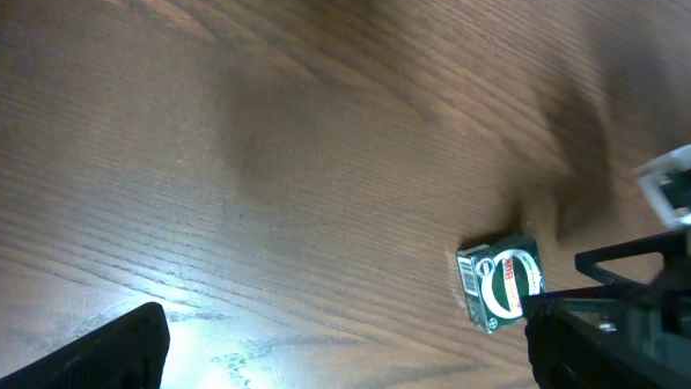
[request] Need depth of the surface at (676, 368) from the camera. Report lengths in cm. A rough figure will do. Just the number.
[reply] 19
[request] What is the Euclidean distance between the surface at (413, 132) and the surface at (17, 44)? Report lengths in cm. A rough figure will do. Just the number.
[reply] 27
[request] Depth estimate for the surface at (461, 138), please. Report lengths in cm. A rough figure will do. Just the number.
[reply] 31
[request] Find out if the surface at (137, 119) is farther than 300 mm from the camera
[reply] No
